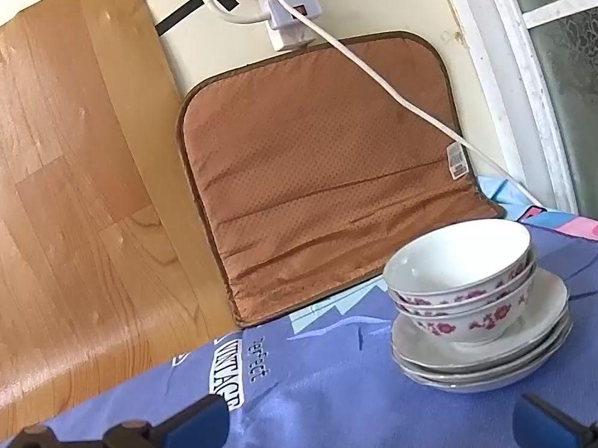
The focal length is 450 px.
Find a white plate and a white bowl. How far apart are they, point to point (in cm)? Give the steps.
White plate: at (416, 346), depth ≈ 26.9 cm
White bowl: at (459, 259), depth ≈ 29.0 cm
Offset in the image plane ≈ 6.2 cm
Depth offset = 29.0 − 26.9 = 2.1 cm
Distance = √(offset in the image plane² + depth offset²) = √(6.2² + 2.1²) = 6.5 cm
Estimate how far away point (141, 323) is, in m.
0.57
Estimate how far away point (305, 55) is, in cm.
51.3
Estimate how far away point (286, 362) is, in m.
0.39
